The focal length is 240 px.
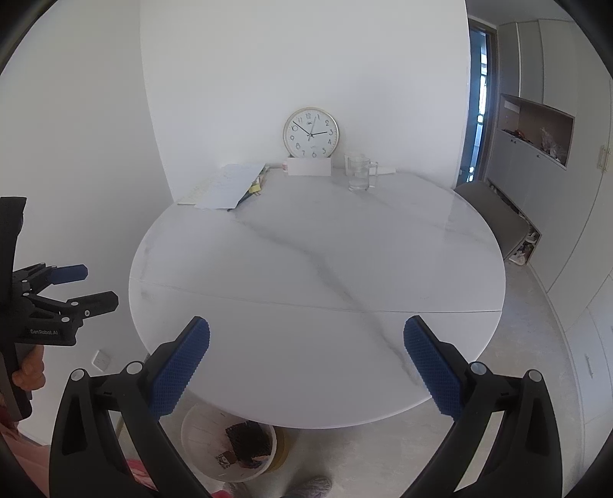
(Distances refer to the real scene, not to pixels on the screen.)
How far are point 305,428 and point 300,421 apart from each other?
12mm

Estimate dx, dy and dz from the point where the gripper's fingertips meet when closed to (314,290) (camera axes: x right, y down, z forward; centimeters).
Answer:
(1.8, 4.5, 37.0)

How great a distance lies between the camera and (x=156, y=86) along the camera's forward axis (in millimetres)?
847

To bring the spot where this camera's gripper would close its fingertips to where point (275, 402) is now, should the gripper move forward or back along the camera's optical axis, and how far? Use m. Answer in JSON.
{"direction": "forward", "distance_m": 0.191}

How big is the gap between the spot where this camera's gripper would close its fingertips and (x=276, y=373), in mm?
290

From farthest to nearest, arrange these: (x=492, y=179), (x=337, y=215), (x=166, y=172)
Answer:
(x=492, y=179)
(x=166, y=172)
(x=337, y=215)

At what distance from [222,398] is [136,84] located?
1.447 m

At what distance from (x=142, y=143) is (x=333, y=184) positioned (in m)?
1.059

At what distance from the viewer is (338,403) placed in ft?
1.026

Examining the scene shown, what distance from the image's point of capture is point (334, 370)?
1.178 ft

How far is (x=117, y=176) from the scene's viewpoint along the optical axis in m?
0.846

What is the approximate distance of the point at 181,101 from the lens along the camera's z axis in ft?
2.999

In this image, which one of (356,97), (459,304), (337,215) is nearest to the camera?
(459,304)

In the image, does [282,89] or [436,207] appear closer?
[436,207]

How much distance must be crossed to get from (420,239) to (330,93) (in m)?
0.718

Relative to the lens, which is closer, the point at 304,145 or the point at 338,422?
the point at 338,422

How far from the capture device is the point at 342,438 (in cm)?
78.9

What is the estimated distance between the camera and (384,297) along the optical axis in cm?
47.1

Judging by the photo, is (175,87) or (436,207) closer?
(436,207)

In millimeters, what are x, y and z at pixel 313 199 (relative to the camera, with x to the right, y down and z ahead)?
(28, -190, 824)

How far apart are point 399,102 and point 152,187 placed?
1353 mm

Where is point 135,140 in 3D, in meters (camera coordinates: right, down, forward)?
(-0.904, -0.596, 0.902)

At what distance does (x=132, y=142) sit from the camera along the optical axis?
0.890 meters

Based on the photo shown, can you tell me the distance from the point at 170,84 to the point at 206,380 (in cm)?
132.1

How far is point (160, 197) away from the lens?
1205 millimetres

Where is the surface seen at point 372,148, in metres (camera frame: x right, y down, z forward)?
(0.302, -0.472, 0.973)

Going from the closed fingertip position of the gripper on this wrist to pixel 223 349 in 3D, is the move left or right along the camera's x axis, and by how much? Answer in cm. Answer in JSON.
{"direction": "left", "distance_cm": 15.5}
